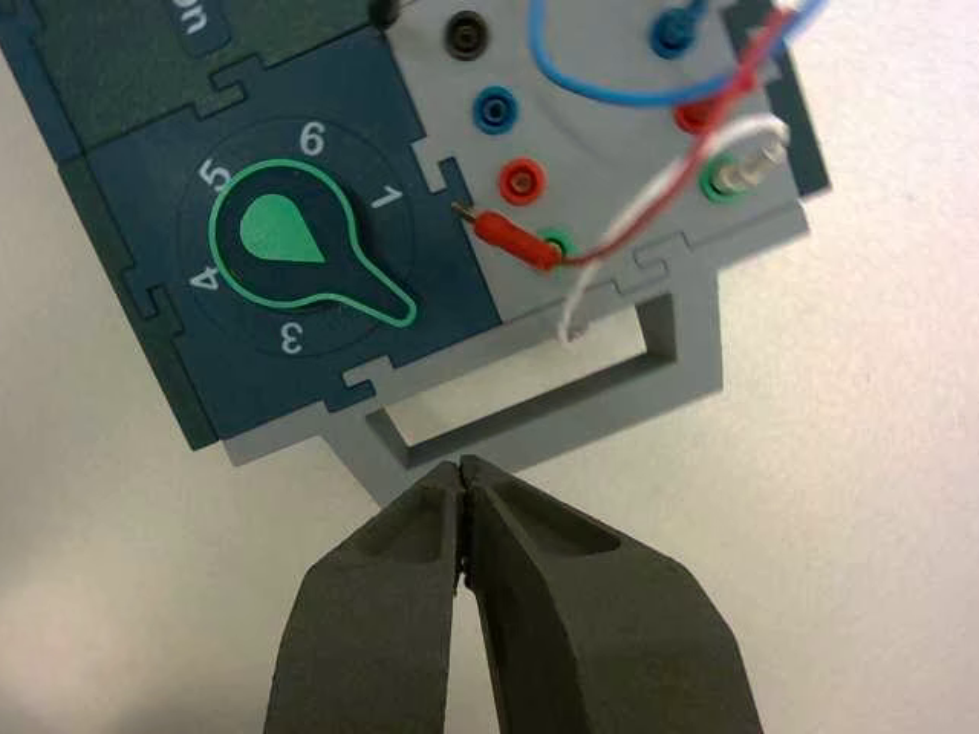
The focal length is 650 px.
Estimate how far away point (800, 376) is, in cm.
29.2
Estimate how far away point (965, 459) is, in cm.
29.6
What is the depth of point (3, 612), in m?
0.317
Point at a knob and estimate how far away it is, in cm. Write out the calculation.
Position in the image: (289, 239)
Edges: (247, 299), (357, 227)
Size in pixels = sqrt((357 - 247)**2 + (299 - 227)**2) = 131 px
Actual size ~ 3.7 cm
Depth = focal length * actual size / size in pixels = 650 * 3.7 / 131 = 18.4 cm
